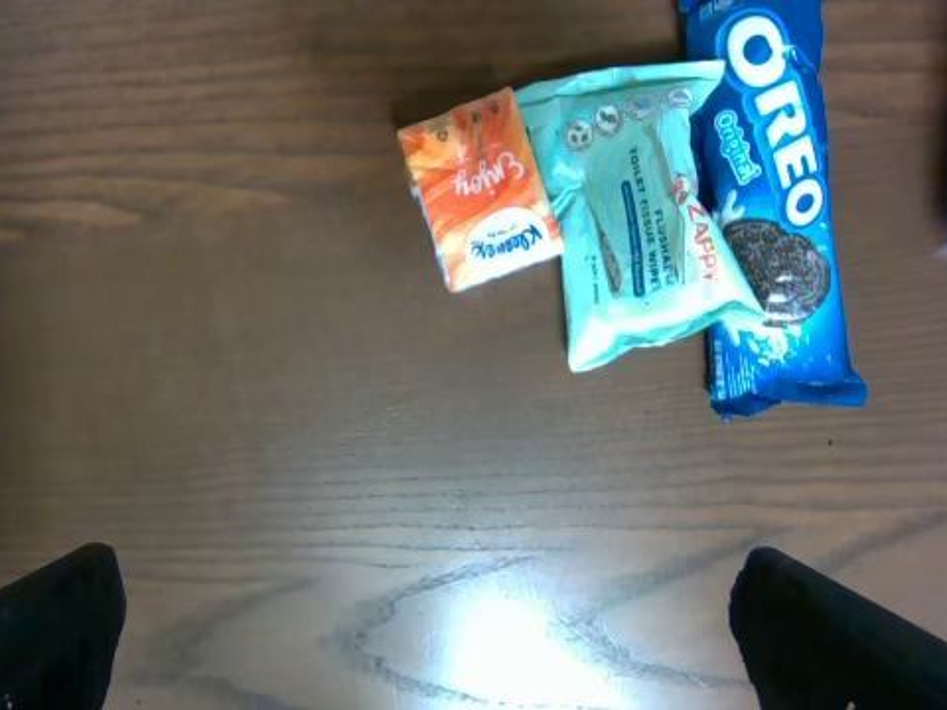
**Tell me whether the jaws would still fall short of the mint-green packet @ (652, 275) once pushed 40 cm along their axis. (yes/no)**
no

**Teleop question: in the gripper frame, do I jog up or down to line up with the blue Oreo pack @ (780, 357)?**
down

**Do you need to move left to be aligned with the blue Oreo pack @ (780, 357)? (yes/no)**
no

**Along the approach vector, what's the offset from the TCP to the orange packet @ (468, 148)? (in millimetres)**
212 mm

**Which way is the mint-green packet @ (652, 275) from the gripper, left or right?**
right

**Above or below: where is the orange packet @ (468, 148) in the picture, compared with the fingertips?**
above

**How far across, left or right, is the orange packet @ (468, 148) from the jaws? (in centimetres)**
right 1.9 cm

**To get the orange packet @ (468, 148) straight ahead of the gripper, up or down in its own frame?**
up

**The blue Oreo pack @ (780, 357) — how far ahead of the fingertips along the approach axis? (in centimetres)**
16.8 cm

